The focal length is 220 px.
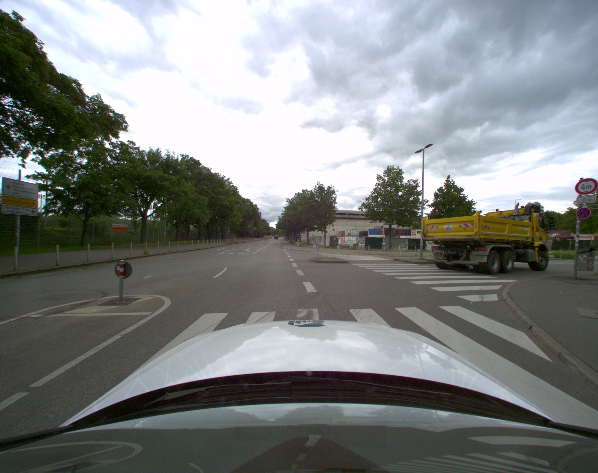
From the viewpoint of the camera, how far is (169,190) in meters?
25.0

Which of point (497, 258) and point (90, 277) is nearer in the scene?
point (90, 277)

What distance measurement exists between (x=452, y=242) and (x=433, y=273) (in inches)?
87.5

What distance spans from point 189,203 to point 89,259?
2361 cm

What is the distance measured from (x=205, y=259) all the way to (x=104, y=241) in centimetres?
1555

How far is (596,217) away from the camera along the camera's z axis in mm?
31259

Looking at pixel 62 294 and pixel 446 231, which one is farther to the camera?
pixel 446 231

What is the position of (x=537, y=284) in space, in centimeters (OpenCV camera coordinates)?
(748, 154, 714)

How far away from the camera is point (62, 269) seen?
32.2 feet

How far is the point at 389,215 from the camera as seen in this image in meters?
28.2

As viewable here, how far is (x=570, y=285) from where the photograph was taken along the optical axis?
6.95m

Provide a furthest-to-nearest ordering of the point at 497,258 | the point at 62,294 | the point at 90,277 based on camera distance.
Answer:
the point at 497,258 → the point at 90,277 → the point at 62,294

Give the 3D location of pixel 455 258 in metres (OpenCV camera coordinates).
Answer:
(7.55, 1.14, 11.07)

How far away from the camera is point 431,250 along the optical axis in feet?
38.1

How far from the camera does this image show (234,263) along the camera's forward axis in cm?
1335

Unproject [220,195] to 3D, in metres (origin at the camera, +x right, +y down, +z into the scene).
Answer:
(-16.89, -8.04, 45.93)

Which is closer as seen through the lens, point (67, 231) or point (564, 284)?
point (564, 284)

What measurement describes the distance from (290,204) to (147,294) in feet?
158

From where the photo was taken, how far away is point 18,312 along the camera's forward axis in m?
4.54

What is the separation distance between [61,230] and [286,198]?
37115 millimetres

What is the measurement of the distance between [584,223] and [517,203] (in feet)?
127

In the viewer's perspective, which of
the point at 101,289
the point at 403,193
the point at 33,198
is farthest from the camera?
the point at 403,193

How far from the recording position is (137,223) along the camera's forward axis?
3229cm
